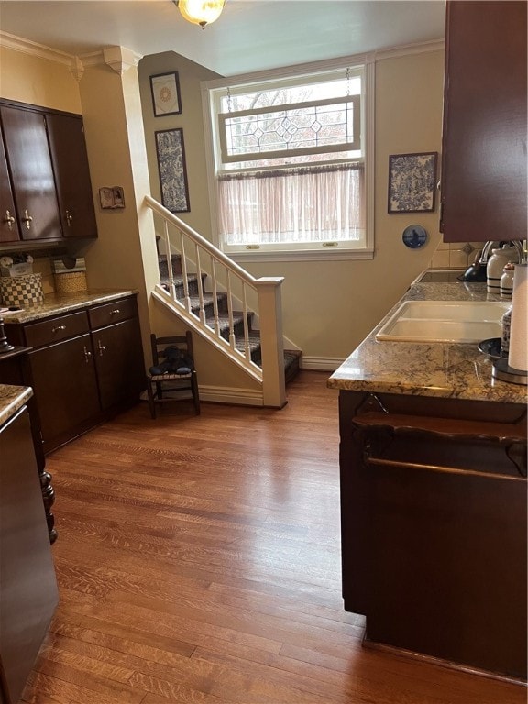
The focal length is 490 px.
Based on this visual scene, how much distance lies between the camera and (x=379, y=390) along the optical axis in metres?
1.39

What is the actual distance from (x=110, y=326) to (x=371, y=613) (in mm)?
2705

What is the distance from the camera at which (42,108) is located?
3.33 m

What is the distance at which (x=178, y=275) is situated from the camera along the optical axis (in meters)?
4.70

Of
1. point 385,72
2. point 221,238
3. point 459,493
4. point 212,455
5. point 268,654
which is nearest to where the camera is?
point 459,493

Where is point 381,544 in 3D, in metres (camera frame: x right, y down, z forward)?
(0.37, 0.60, 1.54)

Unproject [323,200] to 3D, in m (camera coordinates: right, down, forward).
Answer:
(0.52, -1.33, 4.33)

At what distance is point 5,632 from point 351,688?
3.35ft

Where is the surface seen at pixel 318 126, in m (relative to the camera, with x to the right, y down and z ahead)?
(0.47, -1.93, 4.23)

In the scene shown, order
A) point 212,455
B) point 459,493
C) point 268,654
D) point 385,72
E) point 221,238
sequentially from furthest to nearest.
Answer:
point 221,238
point 385,72
point 212,455
point 268,654
point 459,493

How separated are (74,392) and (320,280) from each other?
231cm

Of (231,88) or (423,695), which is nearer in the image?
(423,695)

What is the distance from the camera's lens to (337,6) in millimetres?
2922

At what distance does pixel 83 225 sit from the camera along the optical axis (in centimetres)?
374

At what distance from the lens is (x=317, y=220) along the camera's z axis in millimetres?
4391

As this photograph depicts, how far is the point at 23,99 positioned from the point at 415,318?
2.92 metres

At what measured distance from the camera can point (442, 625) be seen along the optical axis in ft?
4.97

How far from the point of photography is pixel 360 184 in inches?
164

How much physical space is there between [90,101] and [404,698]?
3.98 meters

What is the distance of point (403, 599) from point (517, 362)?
0.81 metres

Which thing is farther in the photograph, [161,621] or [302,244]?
[302,244]

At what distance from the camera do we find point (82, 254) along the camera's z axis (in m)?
3.97

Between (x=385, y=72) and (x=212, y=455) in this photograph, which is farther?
(x=385, y=72)
